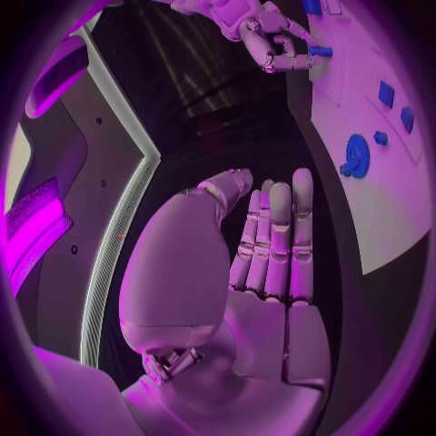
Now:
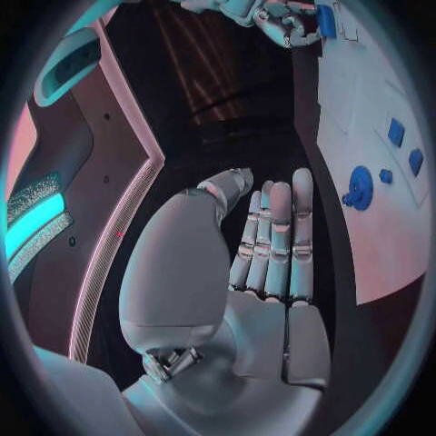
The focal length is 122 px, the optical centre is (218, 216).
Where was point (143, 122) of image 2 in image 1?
[136, 121]
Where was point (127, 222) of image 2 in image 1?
[127, 222]
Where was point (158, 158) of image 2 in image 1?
[153, 155]
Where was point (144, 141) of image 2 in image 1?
[139, 140]
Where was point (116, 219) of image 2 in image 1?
[116, 221]
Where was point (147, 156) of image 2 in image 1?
[142, 155]
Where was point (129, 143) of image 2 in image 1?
[123, 144]
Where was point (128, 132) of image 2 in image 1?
[122, 133]
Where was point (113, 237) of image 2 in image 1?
[115, 240]
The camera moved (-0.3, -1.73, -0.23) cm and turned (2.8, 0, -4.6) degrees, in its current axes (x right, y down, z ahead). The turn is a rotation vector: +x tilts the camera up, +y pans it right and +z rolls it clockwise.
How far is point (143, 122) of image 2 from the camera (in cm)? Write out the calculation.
Same point in image 1: (136, 121)
Lens distortion: too large to triangulate
Depth by eye ≈ 109.7 cm
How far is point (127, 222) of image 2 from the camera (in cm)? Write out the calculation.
Same point in image 1: (127, 222)
Lens distortion: too large to triangulate
Depth by eye ≈ 111.2 cm
